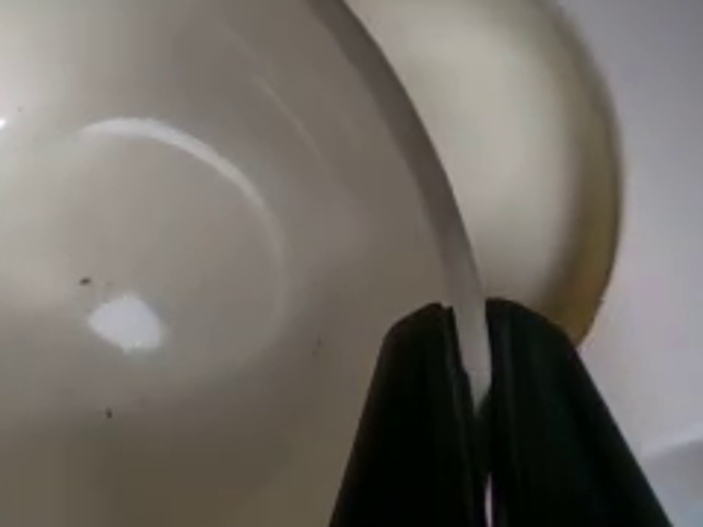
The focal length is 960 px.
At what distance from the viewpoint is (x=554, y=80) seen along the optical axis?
23.5 cm

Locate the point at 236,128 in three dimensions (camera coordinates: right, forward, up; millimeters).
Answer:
(-20, 177, 24)

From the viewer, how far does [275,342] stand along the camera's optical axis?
0.182 meters

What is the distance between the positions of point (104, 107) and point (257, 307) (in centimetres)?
4.8

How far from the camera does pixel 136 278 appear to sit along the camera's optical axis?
192mm

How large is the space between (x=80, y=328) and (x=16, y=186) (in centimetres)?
3.1

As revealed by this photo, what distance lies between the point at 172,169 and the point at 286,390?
48 millimetres

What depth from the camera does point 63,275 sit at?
0.196 meters

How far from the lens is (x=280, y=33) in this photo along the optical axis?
15.3 centimetres

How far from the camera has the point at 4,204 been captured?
0.652 ft

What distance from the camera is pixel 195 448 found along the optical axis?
7.35 inches

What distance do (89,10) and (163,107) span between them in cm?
2.1

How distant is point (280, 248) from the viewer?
18.0 cm

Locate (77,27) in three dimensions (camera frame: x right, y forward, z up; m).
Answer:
(-0.048, 0.178, 0.041)

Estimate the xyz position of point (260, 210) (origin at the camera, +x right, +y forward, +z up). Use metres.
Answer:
(-0.017, 0.181, 0.009)

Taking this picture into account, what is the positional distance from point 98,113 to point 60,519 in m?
0.079

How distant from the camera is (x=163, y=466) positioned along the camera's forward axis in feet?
0.616
